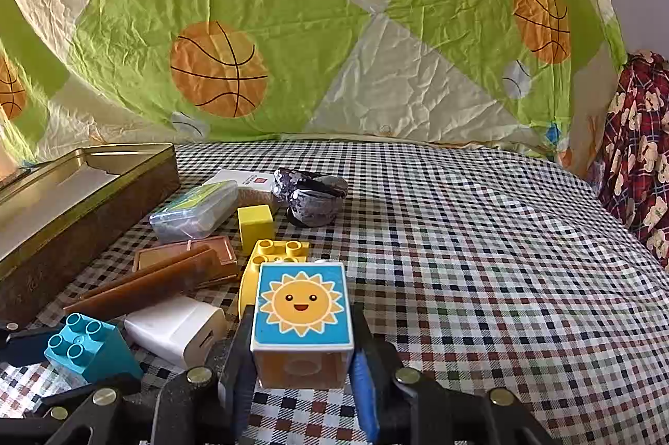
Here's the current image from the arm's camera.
> For a 2 centimeters opening, is the sun-face block at column 300, row 342 narrow enough? True or false?
false
> How far would I have to move to get from the sun-face block at column 300, row 342 to the white block at column 182, row 328 in a straight line (centimetres)? Round it. Digits only.
8
> Which is farther away in this picture, the small yellow cube or the white block at column 182, row 328?
small yellow cube
> From the camera, how far is the sun-face block at column 300, row 342 (centimetres)? Round it. Digits only.
9
